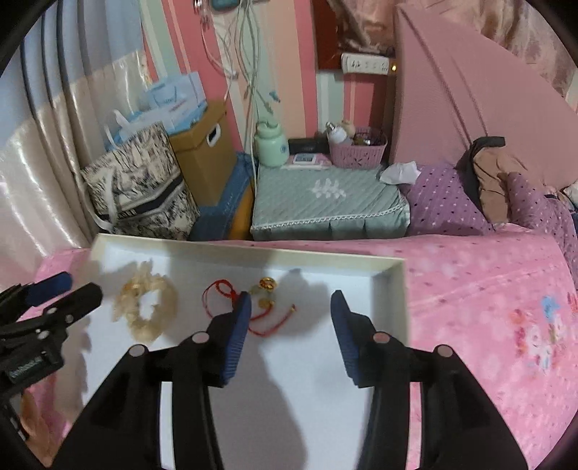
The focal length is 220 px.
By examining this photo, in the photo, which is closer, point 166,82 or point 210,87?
point 166,82

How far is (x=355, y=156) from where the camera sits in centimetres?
66.3

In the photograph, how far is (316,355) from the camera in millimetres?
150

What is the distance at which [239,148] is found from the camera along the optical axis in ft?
2.615

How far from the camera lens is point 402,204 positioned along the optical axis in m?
0.582

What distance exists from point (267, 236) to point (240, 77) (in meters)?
0.519

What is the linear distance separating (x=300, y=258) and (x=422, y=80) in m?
0.633

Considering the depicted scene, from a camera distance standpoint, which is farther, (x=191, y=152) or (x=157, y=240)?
(x=191, y=152)

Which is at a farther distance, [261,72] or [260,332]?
[261,72]

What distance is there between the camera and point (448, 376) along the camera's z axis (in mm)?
47

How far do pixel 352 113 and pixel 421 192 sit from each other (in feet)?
1.187

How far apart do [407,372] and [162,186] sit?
0.525 meters

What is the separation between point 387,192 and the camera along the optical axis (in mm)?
629

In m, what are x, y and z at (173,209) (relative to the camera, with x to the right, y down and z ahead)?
(-0.281, -0.068, 0.484)

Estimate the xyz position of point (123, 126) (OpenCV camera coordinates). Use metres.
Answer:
(-0.419, -0.279, 0.392)

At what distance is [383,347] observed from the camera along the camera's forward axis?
0.219 ft

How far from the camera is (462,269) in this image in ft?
0.547
